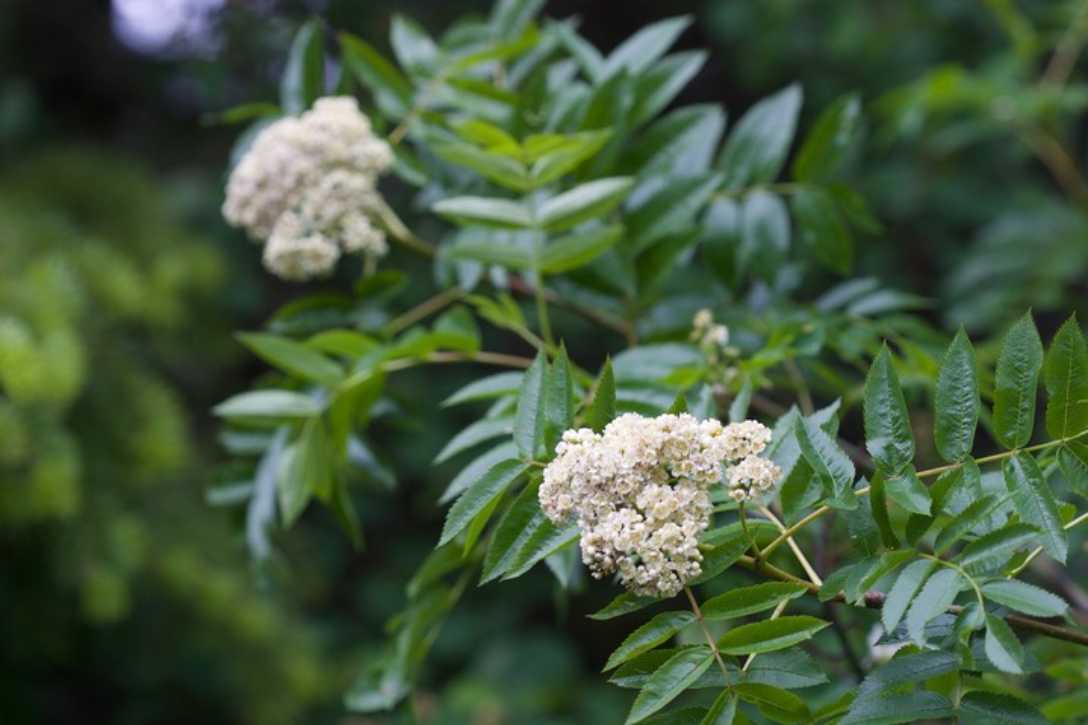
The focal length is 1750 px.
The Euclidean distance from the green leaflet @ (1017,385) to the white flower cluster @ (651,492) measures 5.7 inches.
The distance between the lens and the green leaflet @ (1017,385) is 25.4 inches.
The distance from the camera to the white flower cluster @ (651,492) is 24.0 inches.
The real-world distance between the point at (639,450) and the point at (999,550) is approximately 5.1 inches.
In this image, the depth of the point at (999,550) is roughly 23.8 inches.
